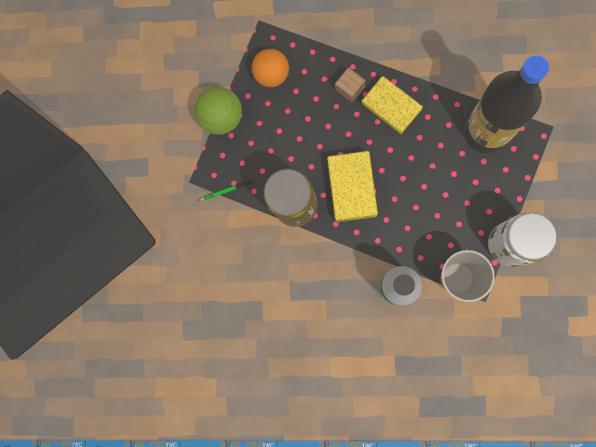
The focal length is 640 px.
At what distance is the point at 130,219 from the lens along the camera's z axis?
3.622ft

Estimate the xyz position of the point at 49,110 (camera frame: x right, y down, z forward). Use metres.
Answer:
(-0.449, -0.205, 1.155)

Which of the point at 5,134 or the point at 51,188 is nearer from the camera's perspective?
the point at 5,134

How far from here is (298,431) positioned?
1.05 m

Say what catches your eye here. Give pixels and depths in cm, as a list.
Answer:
- jar [522, 239]: 91.6 cm
- laptop [54, 227]: 111.5 cm
- pencil [226, 190]: 109.9 cm
- bottle [506, 106]: 86.6 cm

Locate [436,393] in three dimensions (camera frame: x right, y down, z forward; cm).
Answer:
(22.4, 27.5, 103.3)

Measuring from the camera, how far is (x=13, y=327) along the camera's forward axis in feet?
3.61

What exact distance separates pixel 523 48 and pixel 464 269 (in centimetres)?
39.1

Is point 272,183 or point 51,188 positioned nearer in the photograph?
point 272,183

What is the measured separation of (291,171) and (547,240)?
384 millimetres

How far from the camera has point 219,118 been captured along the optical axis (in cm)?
105.2

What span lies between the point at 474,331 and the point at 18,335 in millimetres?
771

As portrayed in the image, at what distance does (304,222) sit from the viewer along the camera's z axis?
1.05 metres

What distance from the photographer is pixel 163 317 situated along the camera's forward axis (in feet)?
3.58

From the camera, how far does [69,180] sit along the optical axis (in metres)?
1.12

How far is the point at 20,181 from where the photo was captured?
1.09m

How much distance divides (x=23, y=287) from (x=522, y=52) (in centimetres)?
94.8

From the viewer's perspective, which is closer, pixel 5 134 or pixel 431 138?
pixel 5 134
